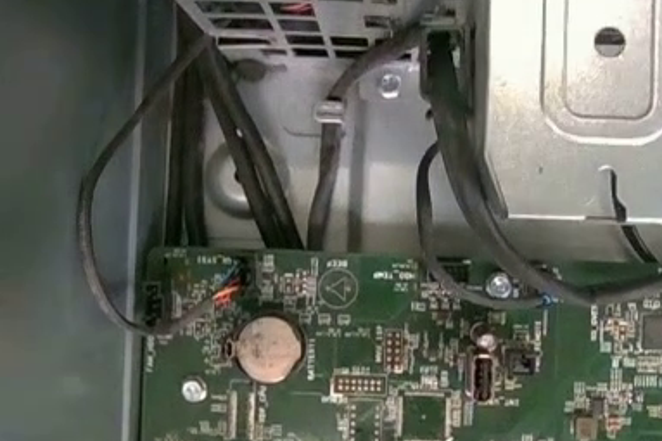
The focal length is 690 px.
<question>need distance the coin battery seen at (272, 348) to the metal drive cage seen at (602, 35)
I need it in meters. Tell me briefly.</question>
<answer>I get 0.131 m.</answer>
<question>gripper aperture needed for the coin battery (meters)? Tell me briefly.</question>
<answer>I'd estimate 0.022 m.</answer>
